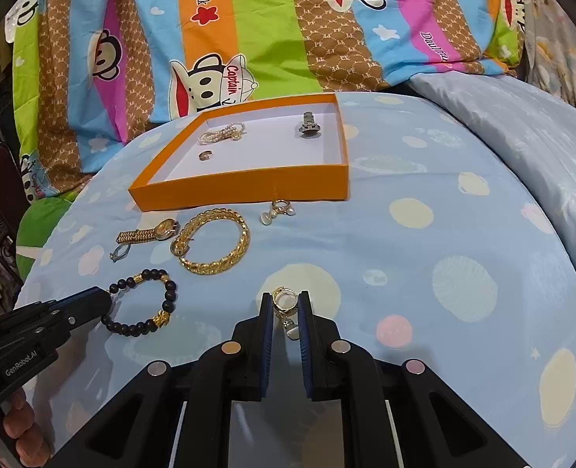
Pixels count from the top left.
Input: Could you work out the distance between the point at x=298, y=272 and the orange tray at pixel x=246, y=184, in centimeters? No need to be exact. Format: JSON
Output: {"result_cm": 8}
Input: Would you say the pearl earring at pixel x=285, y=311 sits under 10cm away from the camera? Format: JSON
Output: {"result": false}
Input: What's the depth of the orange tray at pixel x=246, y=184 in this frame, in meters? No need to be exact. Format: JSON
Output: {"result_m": 0.19}
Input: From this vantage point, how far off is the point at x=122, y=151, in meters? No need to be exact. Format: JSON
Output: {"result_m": 0.42}
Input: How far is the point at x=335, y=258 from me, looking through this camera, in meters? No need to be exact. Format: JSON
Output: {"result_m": 0.15}
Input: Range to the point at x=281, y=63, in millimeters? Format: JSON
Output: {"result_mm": 453}
